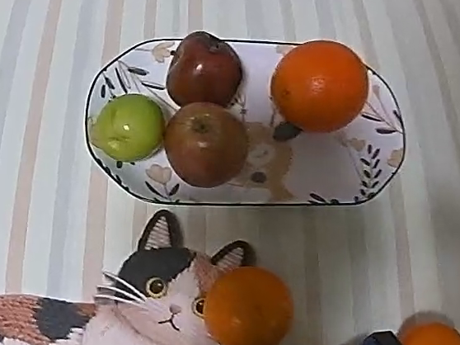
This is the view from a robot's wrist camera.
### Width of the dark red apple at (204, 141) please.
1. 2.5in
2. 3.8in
1. 2.5in

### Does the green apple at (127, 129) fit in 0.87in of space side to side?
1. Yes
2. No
2. No

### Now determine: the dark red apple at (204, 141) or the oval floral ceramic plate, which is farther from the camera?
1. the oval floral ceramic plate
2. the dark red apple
1. the oval floral ceramic plate

